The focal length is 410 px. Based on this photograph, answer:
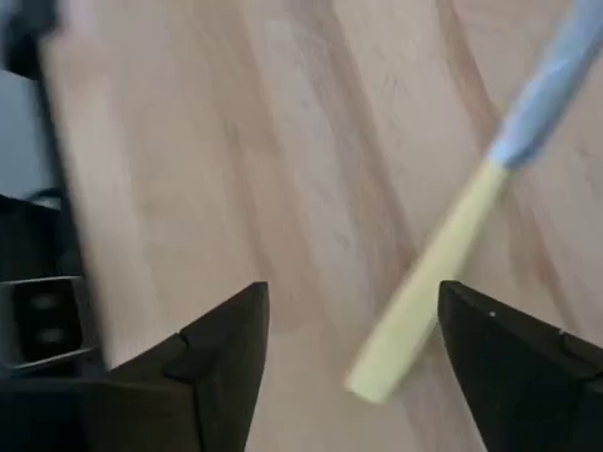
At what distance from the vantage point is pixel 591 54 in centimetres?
14.9

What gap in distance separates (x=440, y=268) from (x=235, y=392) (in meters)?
0.108

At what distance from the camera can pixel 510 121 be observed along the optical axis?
15.9 centimetres

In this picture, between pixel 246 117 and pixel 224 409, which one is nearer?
pixel 224 409

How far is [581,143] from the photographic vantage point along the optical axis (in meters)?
0.150

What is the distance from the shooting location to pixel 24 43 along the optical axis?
0.881 ft

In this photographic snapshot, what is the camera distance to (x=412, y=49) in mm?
177

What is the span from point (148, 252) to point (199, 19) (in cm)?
13.2

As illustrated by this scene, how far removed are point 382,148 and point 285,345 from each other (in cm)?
10.3

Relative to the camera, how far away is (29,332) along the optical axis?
0.202m

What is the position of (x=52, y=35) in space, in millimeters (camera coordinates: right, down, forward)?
(-163, -125, 268)

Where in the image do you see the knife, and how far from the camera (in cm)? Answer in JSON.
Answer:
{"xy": [450, 263], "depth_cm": 15.9}

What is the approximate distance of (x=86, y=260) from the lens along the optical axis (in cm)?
24.6

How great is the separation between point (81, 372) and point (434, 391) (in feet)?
0.632

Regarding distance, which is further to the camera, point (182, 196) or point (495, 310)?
point (182, 196)

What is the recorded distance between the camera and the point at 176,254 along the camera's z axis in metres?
0.221

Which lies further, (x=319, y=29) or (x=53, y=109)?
(x=53, y=109)

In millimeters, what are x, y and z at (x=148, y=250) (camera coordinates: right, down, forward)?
(-85, 14, 228)
